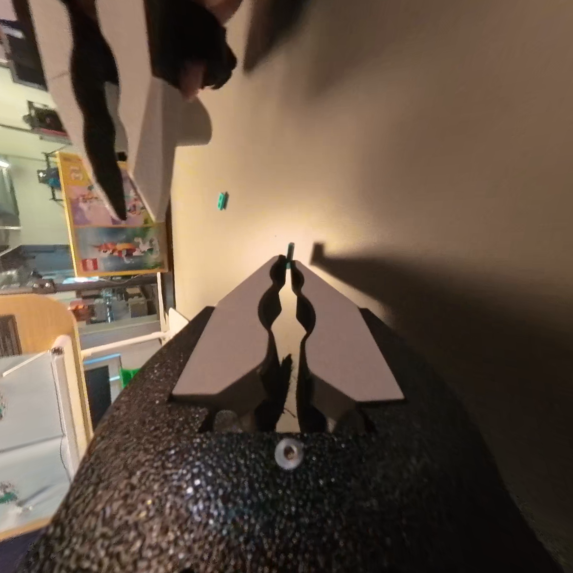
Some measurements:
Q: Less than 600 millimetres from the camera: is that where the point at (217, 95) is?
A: yes
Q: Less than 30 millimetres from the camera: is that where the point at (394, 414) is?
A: no
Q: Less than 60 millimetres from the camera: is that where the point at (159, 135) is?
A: no
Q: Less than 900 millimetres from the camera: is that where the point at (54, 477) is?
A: yes
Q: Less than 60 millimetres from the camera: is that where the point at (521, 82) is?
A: no
